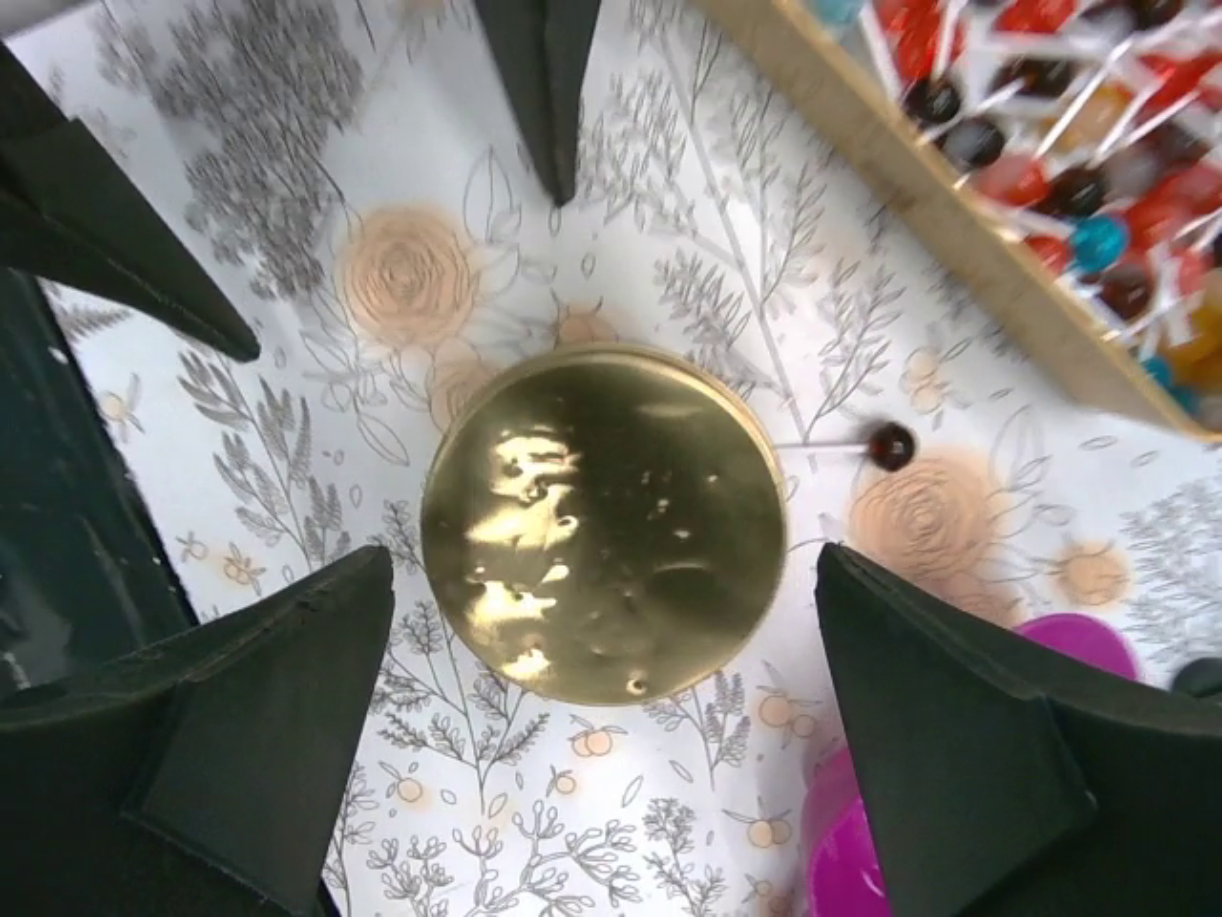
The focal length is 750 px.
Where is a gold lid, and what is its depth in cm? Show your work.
Location: (604, 511)
Edge pixels: (422, 524), (783, 524)
Apparent size = 783 - 422 = 361 px
Real size: about 8.1 cm
Distance from the camera = focal length * real size / apparent size = 750 * 8.1 / 361 = 16.8 cm
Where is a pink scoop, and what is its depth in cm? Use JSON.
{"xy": [842, 877], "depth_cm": 22.2}
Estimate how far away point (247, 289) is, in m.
0.224
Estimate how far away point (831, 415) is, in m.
0.224
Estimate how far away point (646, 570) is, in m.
0.170
